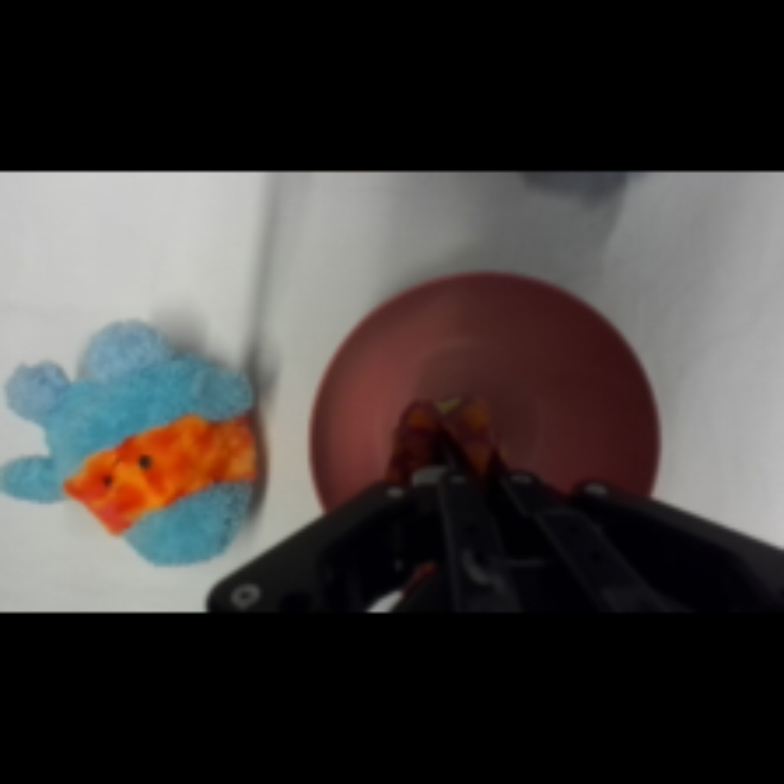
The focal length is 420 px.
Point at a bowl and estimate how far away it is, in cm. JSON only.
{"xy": [526, 341], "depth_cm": 25.0}
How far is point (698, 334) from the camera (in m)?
0.26
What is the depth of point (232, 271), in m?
0.28
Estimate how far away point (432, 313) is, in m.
0.24
